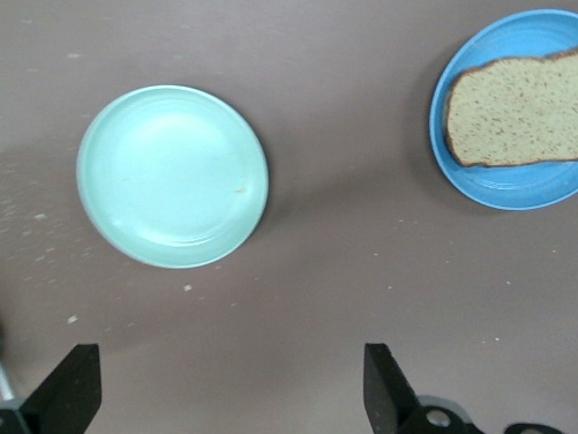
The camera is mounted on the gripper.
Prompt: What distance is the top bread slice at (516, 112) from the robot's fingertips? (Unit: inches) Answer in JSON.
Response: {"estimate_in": 15.7}

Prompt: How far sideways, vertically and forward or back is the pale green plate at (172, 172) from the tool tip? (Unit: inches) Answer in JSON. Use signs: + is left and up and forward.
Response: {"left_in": 3.4, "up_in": 1.8, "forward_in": 12.7}

